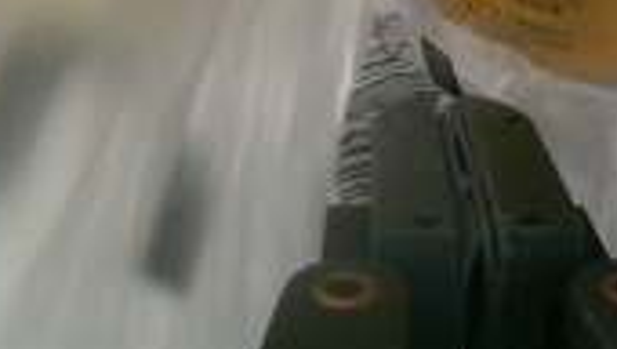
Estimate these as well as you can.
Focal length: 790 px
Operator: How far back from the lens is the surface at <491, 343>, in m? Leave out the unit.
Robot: 0.077
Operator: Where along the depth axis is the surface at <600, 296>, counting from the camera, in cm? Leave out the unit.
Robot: 6.9
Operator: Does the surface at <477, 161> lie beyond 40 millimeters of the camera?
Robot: yep
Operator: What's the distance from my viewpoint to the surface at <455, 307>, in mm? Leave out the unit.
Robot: 77
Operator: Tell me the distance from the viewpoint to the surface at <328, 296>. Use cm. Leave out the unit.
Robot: 7.2
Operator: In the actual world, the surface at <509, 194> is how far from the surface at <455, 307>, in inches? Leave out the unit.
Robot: 0.5
